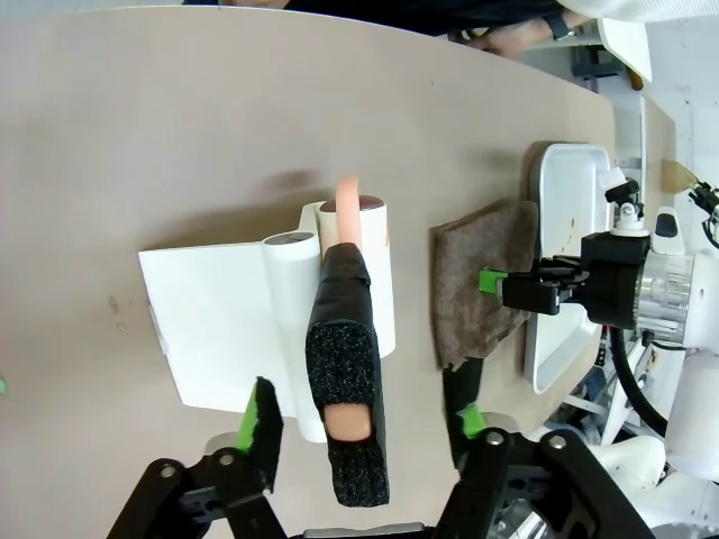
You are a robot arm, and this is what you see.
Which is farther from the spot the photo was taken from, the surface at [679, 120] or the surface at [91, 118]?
the surface at [679, 120]
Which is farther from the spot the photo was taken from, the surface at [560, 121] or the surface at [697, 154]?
the surface at [697, 154]
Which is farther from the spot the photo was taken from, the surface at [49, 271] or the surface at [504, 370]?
the surface at [504, 370]
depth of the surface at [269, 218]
roughly 0.258 meters
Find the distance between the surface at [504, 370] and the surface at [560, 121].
roughly 0.373 meters
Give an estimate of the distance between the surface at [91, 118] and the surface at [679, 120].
roughly 4.028 meters
